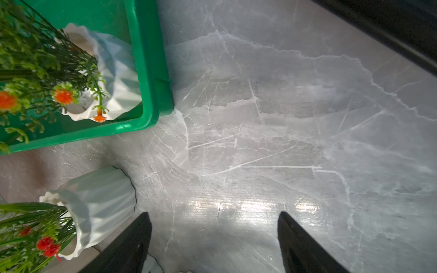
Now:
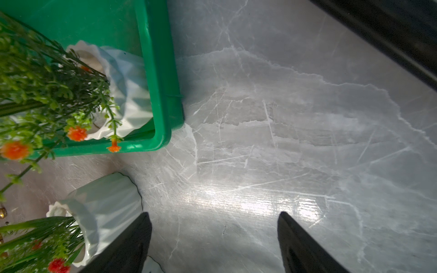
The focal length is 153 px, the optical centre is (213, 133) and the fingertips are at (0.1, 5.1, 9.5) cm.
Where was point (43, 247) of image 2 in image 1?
[32, 233]
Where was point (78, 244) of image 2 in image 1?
[69, 235]
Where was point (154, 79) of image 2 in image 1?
[141, 57]
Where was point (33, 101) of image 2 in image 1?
[21, 69]
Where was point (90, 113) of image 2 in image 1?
[78, 90]
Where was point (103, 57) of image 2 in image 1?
[91, 37]
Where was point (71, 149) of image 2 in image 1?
[61, 136]
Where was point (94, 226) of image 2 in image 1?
[85, 215]
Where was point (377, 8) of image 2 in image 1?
out of view
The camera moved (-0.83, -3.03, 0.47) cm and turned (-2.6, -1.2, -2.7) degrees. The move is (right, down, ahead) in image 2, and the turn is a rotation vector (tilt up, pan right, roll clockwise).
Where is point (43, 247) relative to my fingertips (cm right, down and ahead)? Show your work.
In image 1: (32, 233)
Lens distortion: small
Without the rotation = (32, 233) rotated by (2.6, 1.2, 2.7) degrees = (40, 213)
Shift in y = 213 - 247 = -34 px
Pixels from centre = 213 - 133 = 80 px
Depth = (focal length * move down - pixels from centre * move ahead) / shift = (153 * (-3.03) - 80 * 0.47) / (-34) = (-463.59 - 37.6) / (-34) = -501.19 / (-34) = 14.7 cm
Right of the camera ~ -16.4 cm
Down from the camera ~ 10.2 cm
From the fingertips = (right, down, depth) - fingertips = (-16.4, 10.2, 14.7) - (0.1, 5.1, 9.5) = (-16.5, 5.1, 5.2) cm
Between the fingers? no
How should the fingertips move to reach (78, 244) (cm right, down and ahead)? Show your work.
In image 1: (69, 235)
Lens distortion: small
Without the rotation = (69, 235) rotated by (2.6, 1.2, 2.7) degrees = (74, 217)
Shift in y = 217 - 244 = -27 px
Pixels from centre = 217 - 133 = 84 px
Depth = (focal length * move down - pixels from centre * move ahead) / shift = (153 * (-3.03) - 84 * 0.47) / (-27) = (-463.59 - 39.48) / (-27) = -503.07 / (-27) = 18.6 cm
Right of the camera ~ -16.4 cm
Down from the camera ~ 12.6 cm
From the fingertips = (right, down, depth) - fingertips = (-16.4, 12.6, 18.6) - (0.1, 5.1, 9.5) = (-16.5, 7.5, 9.1) cm
Between the fingers? no
